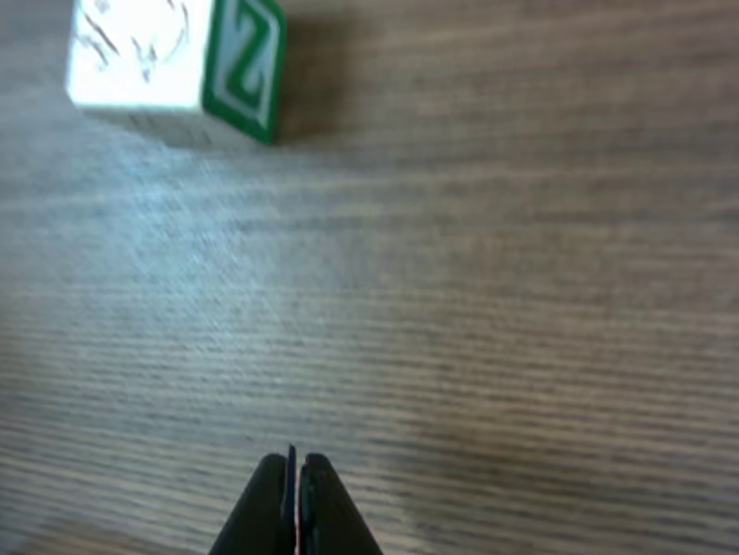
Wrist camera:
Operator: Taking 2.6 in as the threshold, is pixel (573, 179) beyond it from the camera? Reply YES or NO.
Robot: YES.
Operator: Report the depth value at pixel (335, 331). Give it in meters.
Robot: Approximately 0.123 m.
